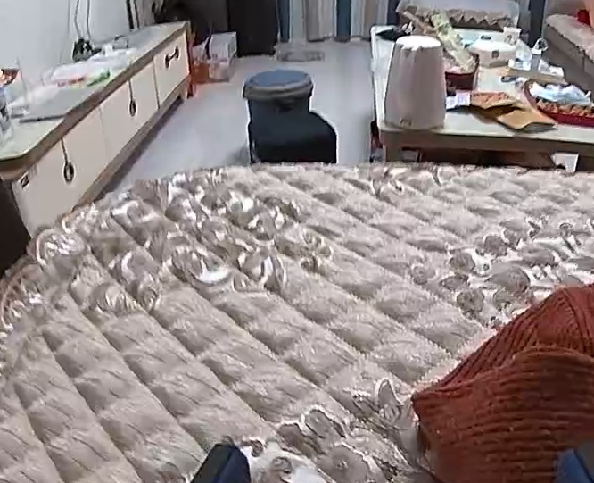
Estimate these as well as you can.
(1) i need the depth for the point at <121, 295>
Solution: about 31.4 cm
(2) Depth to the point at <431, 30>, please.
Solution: about 144.6 cm
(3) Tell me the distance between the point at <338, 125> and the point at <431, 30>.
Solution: about 102.1 cm
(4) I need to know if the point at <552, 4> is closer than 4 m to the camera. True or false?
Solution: true
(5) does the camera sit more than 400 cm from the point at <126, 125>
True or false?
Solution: false
